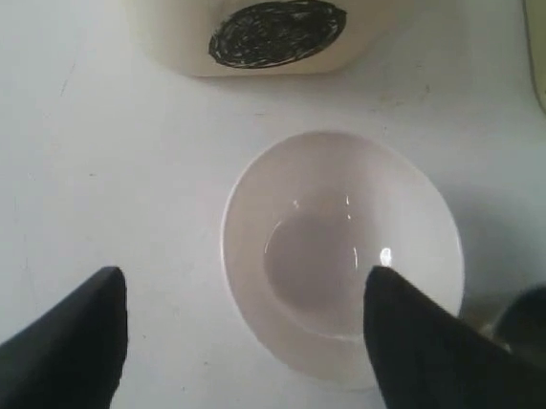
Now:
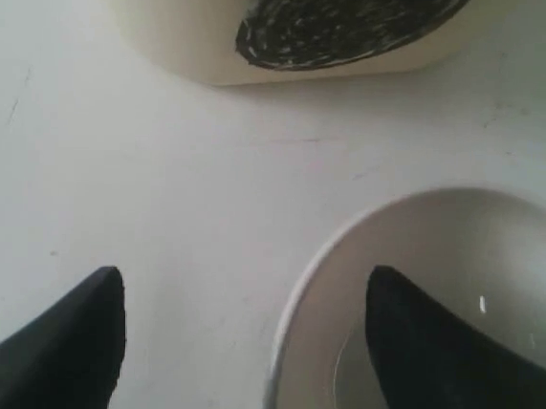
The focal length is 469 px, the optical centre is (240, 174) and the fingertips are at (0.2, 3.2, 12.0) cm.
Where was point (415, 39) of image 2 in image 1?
[317, 52]
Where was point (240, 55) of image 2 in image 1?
[211, 56]
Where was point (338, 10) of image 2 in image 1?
[266, 32]
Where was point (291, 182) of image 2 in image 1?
[244, 139]
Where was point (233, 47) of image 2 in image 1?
[207, 51]
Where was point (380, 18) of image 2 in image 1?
[293, 38]
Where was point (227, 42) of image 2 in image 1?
[203, 48]
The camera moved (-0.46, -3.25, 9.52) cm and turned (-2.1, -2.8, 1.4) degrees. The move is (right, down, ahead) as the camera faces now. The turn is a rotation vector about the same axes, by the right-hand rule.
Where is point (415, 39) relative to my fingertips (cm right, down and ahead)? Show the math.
In image 1: (317, 52)
Lens distortion: small
With the camera's turn undone = (317, 52) rotated by (2.1, 2.8, -1.4) degrees = (338, 30)
Shift in x = 338 - 415 = -77 px
Pixels from centre = 338 - 240 = 98 px
Depth = (focal length * move right - pixels from centre * move ahead) / shift = (469 * (-0.46) - 98 * 9.52) / (-77) = (-215.74 - 932.96) / (-77) = -1148.7 / (-77) = 14.9 cm
Right of the camera = (x - centre x) * depth / focal length = (415 - 240) * 14.9 / 469 = 5.6 cm
Down from the camera = (y - centre y) * depth / focal length = (39 - 174) * 14.9 / 469 = -4.3 cm
From the fingertips = (right, down, depth) - fingertips = (5.6, -4.3, 14.9) - (0.2, 3.2, 12.0) = (5.4, -7.5, 2.9) cm
Between the fingers? no
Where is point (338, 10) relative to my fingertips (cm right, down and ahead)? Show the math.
In image 1: (266, 32)
Lens distortion: small
With the camera's turn undone = (266, 32) rotated by (2.1, 2.8, -1.4) degrees = (286, 12)
Shift in x = 286 - 338 = -52 px
Pixels from centre = 286 - 240 = 46 px
Depth = (focal length * move right - pixels from centre * move ahead) / shift = (469 * (-0.46) - 46 * 9.52) / (-52) = (-215.74 - 437.92) / (-52) = -653.66 / (-52) = 12.6 cm
Right of the camera = (x - centre x) * depth / focal length = (338 - 240) * 12.6 / 469 = 2.6 cm
Down from the camera = (y - centre y) * depth / focal length = (10 - 174) * 12.6 / 469 = -4.4 cm
From the fingertips = (right, down, depth) - fingertips = (2.6, -4.4, 12.6) - (0.2, 3.2, 12.0) = (2.4, -7.6, 0.6) cm
Between the fingers? no
